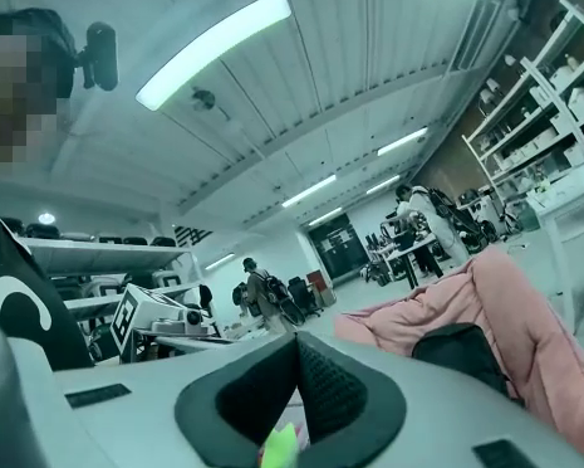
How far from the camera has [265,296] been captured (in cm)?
289.5

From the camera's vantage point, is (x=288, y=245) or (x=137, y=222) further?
(x=288, y=245)

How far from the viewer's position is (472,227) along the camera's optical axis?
2.028 m

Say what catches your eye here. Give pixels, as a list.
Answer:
- backpack [464,354]
- seat [529,327]

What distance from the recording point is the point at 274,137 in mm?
2651

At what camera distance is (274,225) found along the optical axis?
16.619 feet

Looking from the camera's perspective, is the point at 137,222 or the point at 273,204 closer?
the point at 137,222

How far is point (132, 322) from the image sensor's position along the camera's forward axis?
0.150 metres

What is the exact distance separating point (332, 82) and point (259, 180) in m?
2.033

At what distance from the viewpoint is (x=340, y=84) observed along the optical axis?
2110mm

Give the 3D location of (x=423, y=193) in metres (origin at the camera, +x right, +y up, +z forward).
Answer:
(1.860, 0.593, 2.341)

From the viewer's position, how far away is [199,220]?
11.444 ft

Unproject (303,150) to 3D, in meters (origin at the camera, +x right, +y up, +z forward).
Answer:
(0.192, 1.465, 3.185)

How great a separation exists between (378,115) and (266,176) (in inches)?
92.98

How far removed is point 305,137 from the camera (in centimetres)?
264.5

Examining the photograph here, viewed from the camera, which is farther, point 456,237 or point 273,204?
point 273,204

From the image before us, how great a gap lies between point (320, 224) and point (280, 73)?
12.579 feet

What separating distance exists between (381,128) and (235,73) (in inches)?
122.69
